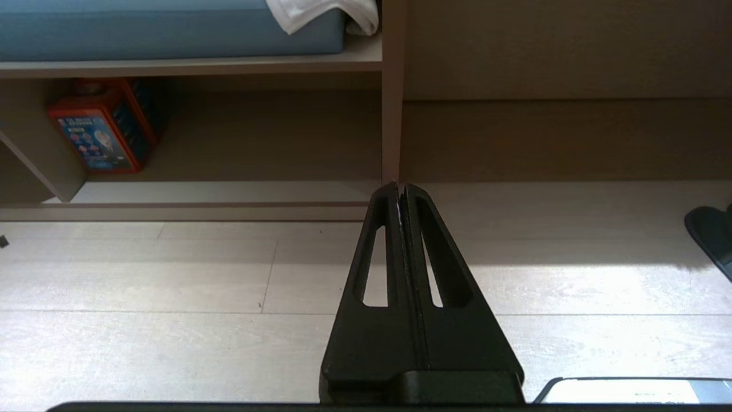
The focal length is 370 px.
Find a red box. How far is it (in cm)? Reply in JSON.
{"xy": [92, 116], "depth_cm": 84.6}
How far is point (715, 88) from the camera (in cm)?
119.8
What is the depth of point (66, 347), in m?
0.748
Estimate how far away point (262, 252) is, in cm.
89.1
